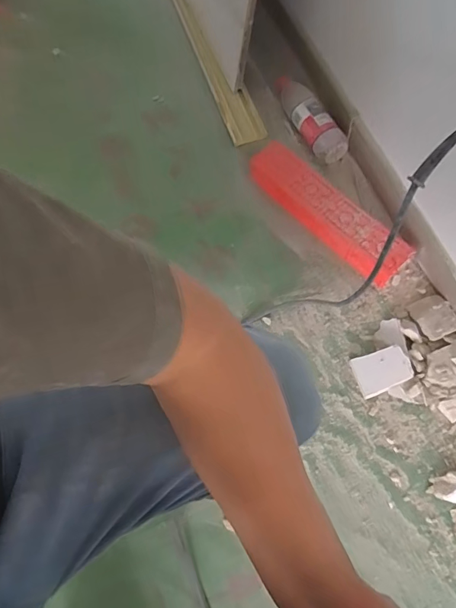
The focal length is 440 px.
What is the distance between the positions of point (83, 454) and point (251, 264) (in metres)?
0.516

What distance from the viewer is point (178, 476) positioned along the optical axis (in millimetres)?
372

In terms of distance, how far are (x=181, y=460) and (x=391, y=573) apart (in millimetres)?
459

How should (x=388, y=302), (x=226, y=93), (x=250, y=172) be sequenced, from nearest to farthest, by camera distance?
(x=388, y=302) < (x=250, y=172) < (x=226, y=93)

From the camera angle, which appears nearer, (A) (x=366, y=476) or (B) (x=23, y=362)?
(B) (x=23, y=362)

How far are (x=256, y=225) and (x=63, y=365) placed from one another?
661 mm

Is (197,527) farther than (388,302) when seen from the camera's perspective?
No

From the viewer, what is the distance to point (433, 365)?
70.2 centimetres

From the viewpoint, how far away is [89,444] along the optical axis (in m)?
0.364

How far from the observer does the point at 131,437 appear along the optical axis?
1.214ft

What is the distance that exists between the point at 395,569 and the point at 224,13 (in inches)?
43.81

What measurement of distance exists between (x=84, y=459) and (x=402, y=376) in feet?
1.718

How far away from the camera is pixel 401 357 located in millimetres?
714

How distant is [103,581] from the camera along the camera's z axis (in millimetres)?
687

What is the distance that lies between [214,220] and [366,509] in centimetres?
55.8

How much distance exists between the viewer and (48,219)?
0.614ft

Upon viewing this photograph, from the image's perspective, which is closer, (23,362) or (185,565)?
(23,362)

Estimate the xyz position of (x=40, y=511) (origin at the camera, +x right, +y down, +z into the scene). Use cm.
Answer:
(-15.0, 16.6, 34.8)

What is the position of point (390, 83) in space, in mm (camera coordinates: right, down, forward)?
(394, -533, 1056)

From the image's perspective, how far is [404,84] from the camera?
3.404 ft

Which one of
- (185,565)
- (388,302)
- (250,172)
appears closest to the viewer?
(185,565)

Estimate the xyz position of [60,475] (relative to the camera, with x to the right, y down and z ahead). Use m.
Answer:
(-0.137, 0.140, 0.356)

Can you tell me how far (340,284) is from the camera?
0.787 metres
